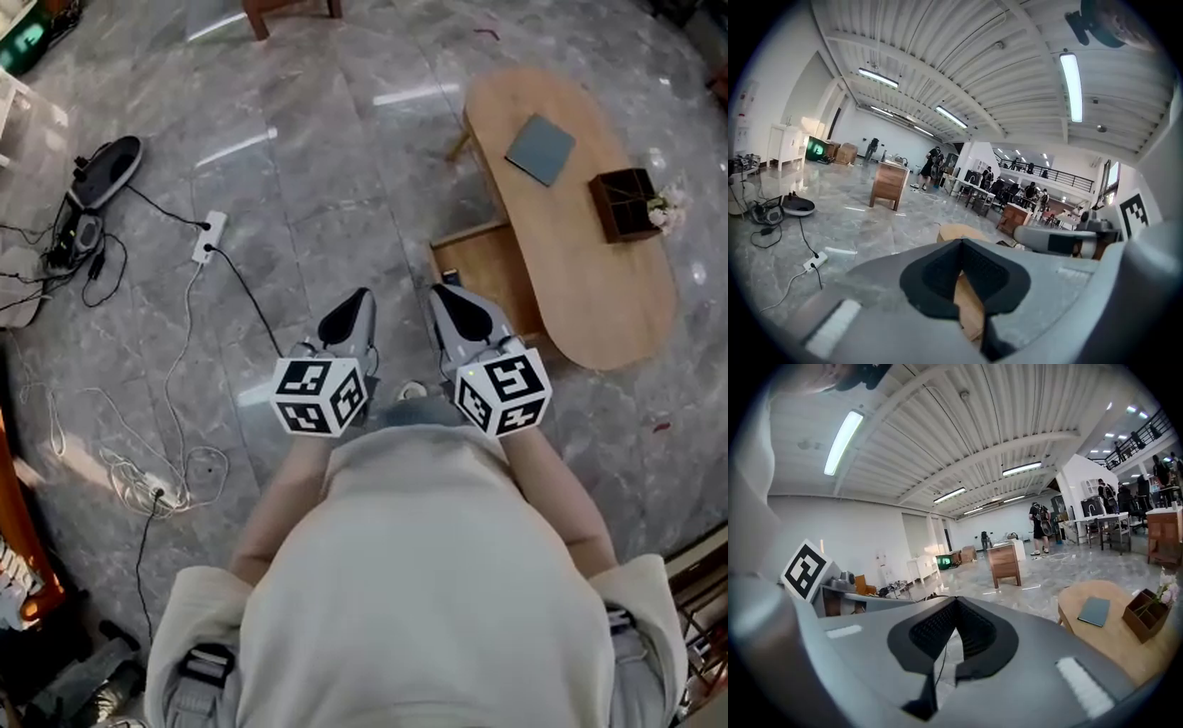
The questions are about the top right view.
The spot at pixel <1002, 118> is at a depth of 2498 mm.
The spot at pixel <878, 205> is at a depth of 1538 mm.
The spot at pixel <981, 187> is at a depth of 4006 mm.
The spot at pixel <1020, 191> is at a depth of 3470 mm.
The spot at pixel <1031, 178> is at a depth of 5314 mm.
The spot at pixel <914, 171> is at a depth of 4870 mm.
